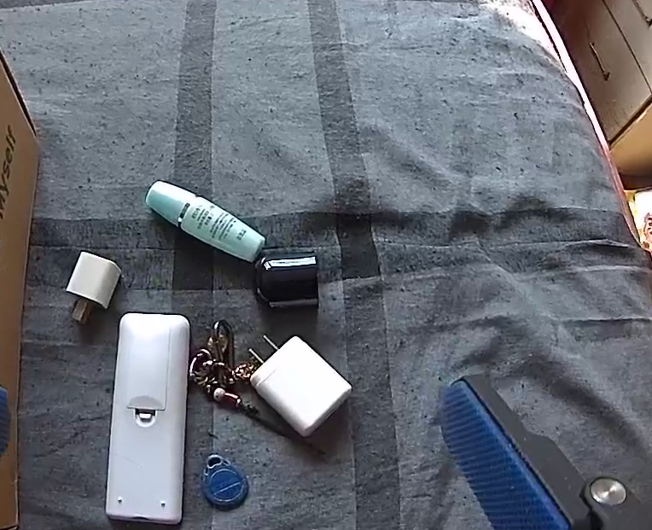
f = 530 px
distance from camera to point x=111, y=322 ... 33 centimeters.
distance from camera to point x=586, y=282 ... 38 centimeters.
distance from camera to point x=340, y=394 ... 31 centimeters.
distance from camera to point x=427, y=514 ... 31 centimeters.
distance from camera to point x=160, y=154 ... 38 centimeters.
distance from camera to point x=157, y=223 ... 36 centimeters.
